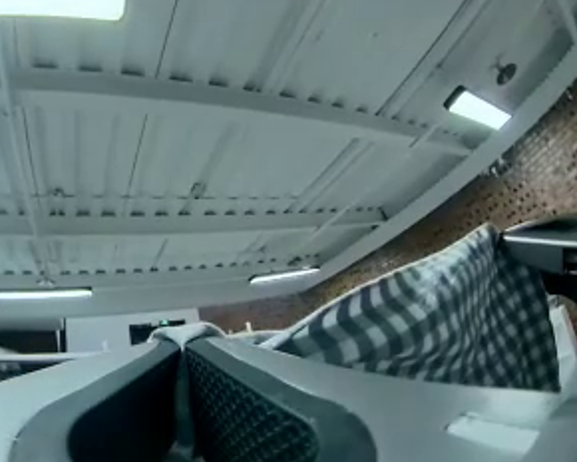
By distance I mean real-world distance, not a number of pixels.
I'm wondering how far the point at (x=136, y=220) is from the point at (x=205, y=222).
26.6 inches.
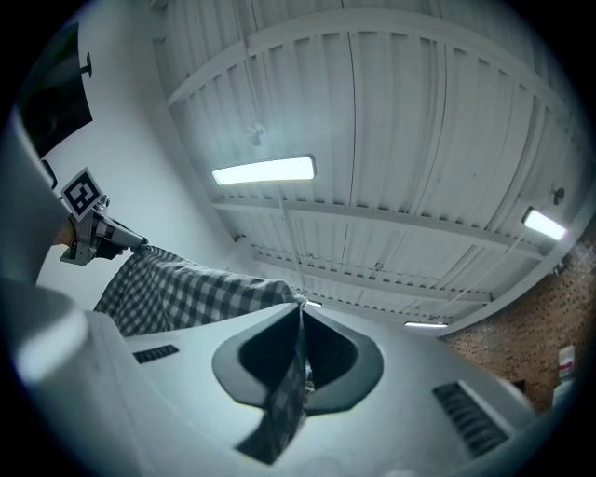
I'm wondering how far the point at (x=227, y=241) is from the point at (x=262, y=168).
76.9 inches.
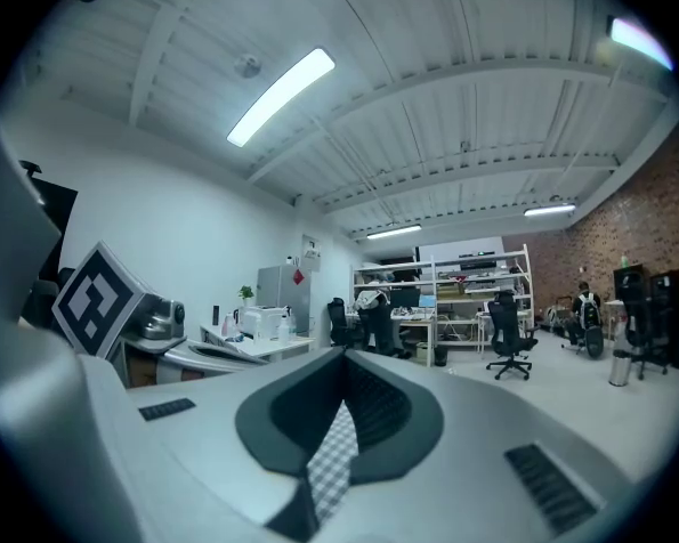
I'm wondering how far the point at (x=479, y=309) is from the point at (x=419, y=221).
88.2 inches.
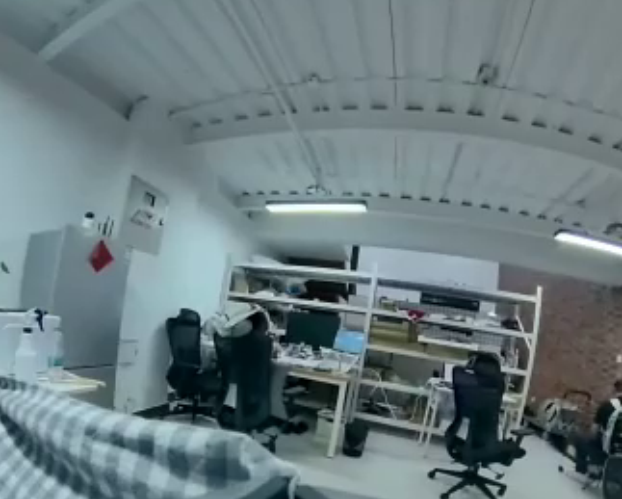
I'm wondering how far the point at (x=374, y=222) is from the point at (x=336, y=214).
21.3 inches.
